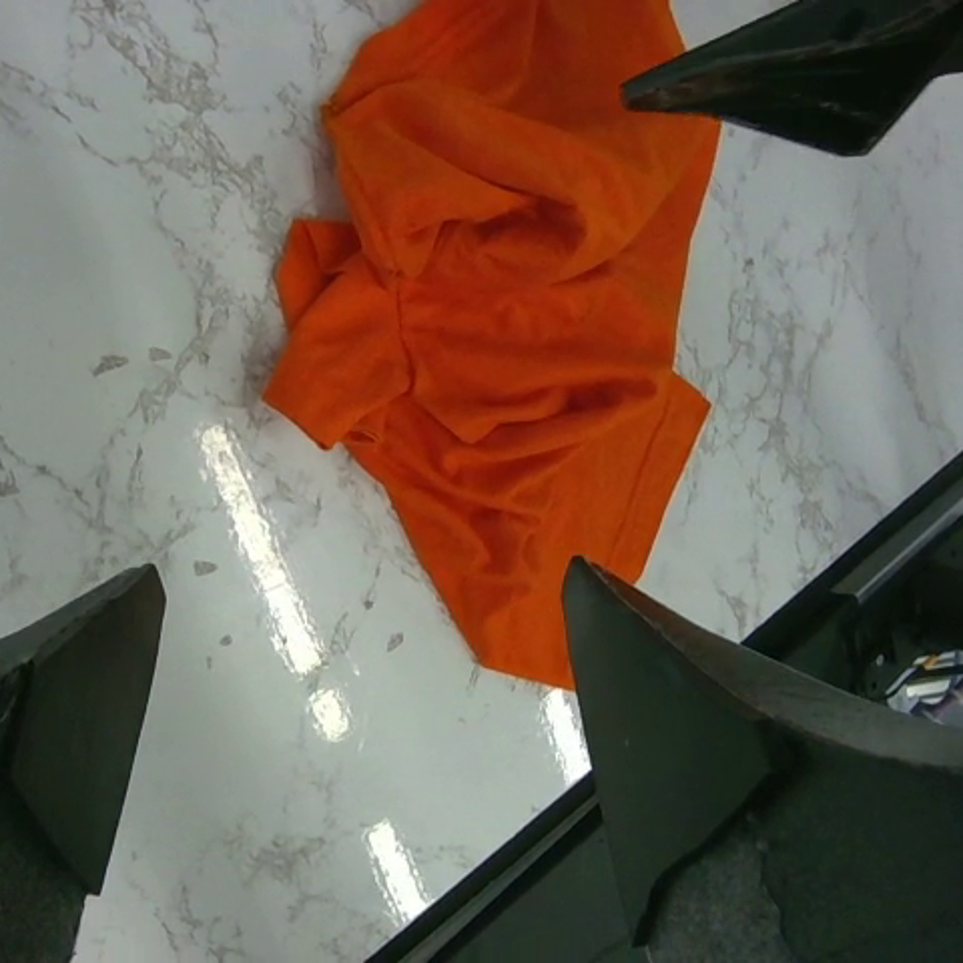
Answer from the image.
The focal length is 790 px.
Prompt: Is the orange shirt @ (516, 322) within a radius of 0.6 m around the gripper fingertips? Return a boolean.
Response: true

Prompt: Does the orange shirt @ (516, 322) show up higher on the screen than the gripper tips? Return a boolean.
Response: true

